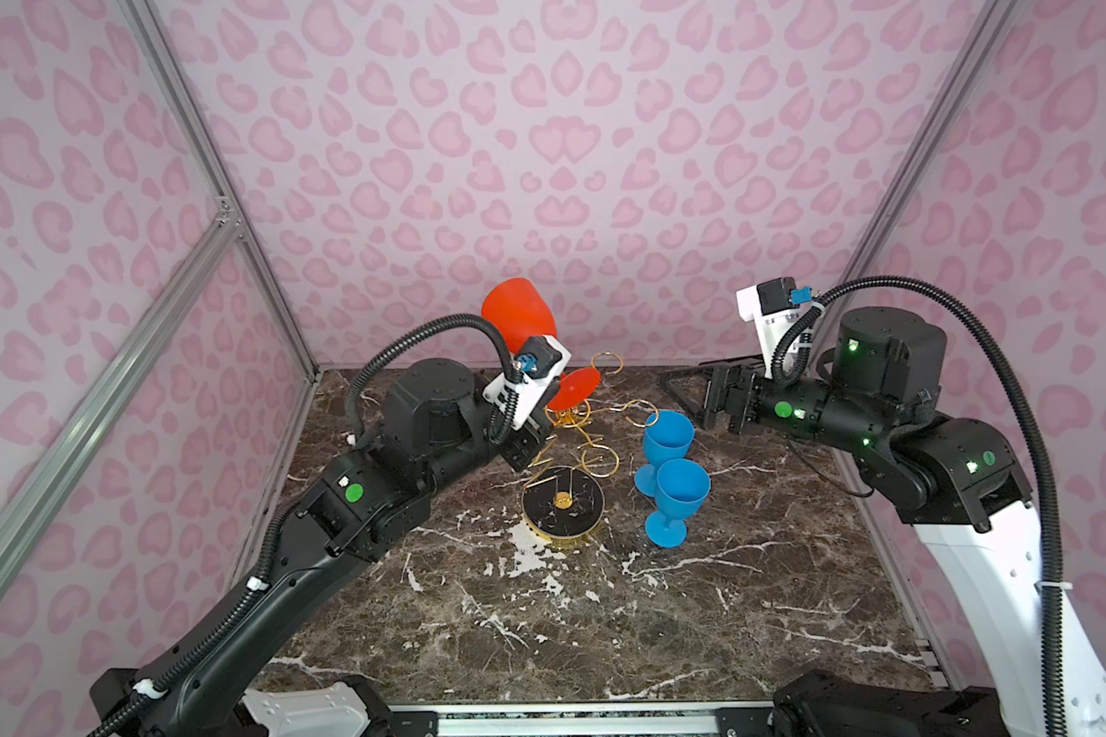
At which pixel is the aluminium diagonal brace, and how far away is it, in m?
(20, 507), 0.552 m
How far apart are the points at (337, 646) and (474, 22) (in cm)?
97.6
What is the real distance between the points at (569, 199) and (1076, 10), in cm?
69.5
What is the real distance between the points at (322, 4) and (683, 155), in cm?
60.4
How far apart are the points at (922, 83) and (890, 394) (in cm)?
72.3
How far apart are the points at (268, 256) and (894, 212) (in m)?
1.182
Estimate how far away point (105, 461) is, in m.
0.695
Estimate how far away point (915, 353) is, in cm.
38.0
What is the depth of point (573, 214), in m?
0.987
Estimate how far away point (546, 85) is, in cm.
83.3
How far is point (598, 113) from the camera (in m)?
0.858
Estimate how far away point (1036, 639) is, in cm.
36.6
